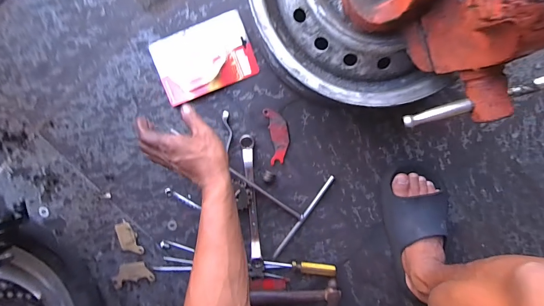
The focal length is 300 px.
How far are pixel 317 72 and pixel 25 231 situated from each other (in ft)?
1.70

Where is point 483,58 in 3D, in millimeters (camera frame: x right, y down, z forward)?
(203, -91, 290)

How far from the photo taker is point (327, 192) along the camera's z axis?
23.15 inches

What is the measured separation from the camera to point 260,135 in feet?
1.87

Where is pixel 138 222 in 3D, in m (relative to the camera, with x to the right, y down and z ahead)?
(-0.257, 0.134, 0.582)

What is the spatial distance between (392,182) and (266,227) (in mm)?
255

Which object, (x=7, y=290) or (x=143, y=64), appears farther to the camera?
(x=143, y=64)

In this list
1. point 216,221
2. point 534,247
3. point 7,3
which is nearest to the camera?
point 216,221

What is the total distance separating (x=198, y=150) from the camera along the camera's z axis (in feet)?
1.38

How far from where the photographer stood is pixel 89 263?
1.918 ft

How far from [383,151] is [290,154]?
6.99 inches

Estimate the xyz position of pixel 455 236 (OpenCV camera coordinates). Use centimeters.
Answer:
(36.4, 16.7, 60.0)

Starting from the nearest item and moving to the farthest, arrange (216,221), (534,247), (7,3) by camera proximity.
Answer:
(216,221)
(7,3)
(534,247)

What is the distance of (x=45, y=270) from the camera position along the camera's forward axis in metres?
0.51

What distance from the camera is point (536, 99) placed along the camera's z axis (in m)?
0.57

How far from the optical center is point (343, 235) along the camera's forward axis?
598 millimetres

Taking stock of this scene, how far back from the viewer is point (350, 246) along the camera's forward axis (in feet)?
1.97

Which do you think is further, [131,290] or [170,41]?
[131,290]

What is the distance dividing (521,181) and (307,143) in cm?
42.3

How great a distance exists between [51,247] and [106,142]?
204 millimetres

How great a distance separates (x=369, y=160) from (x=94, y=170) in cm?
51.9

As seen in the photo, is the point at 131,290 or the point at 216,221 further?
the point at 131,290

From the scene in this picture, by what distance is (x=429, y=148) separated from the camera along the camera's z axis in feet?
1.90
